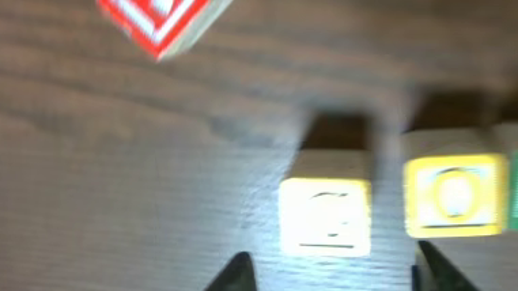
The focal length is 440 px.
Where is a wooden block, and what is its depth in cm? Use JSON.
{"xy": [325, 185], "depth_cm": 15.4}
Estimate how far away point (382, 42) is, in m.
0.17
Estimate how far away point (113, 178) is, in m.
0.20
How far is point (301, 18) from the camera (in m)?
0.17
